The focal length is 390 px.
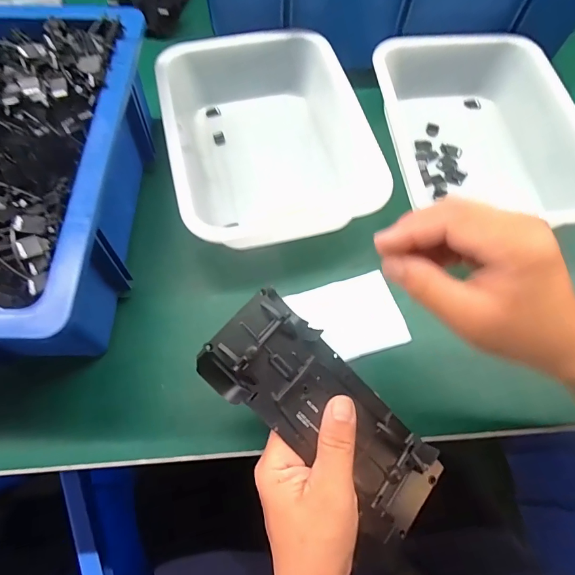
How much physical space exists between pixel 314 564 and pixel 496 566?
420 mm

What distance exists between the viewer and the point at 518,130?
439 millimetres

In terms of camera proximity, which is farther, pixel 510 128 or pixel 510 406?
pixel 510 128

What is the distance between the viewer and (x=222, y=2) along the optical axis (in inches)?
16.58

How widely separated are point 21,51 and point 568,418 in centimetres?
53.9

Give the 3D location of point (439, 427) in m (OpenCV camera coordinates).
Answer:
(0.138, 0.128, 0.355)

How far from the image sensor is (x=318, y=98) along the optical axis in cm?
44.6

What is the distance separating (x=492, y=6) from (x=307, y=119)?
0.235 m

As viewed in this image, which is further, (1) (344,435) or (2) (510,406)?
(2) (510,406)

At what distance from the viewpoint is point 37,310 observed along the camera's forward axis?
22.7 centimetres

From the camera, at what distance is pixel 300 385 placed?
0.263 m

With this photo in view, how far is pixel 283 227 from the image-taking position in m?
0.381

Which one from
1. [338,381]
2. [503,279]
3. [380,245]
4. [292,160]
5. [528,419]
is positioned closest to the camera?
[503,279]

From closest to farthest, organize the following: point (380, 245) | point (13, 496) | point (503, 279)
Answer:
point (503, 279)
point (380, 245)
point (13, 496)

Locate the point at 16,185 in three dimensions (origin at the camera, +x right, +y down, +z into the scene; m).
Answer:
(-0.207, -0.078, 0.298)

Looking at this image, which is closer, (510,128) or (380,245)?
(380,245)

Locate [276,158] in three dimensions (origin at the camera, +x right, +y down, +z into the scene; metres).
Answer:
(-0.013, -0.141, 0.430)

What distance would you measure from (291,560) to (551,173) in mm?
418

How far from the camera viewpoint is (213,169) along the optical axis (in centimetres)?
41.7

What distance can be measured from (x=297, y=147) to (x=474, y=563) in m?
0.564

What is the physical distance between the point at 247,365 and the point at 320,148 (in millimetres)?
280

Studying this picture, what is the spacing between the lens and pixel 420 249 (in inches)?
8.65

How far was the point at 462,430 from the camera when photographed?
0.350 meters
